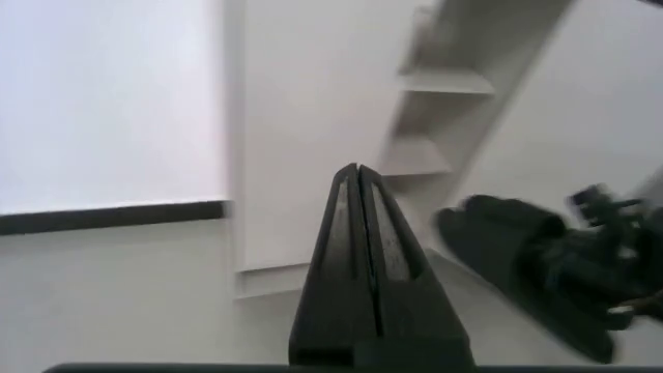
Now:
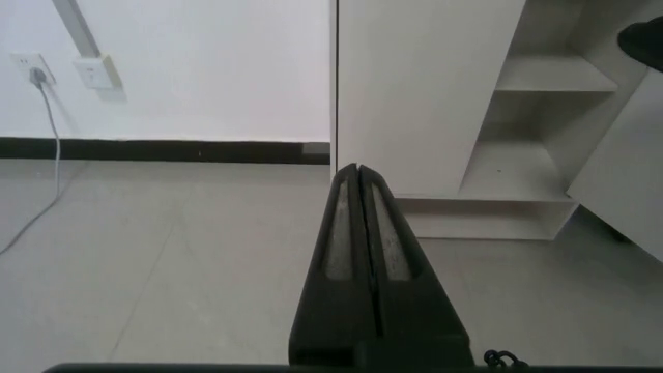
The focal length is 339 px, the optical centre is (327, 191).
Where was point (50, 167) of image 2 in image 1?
out of view
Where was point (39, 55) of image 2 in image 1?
out of view
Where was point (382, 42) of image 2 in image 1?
[246, 208]
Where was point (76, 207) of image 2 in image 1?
out of view
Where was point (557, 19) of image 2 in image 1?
hidden
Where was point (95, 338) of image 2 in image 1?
out of view
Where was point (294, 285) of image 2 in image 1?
out of view
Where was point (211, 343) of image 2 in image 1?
out of view
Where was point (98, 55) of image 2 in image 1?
out of view
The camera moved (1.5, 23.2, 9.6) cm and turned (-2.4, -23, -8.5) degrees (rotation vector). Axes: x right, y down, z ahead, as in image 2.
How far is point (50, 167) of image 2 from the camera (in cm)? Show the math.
Match in image 1: out of view, so can't triangulate
Depth ~ 101.8 cm
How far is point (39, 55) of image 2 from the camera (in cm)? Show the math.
Match in image 1: out of view, so can't triangulate
Depth ~ 84.0 cm
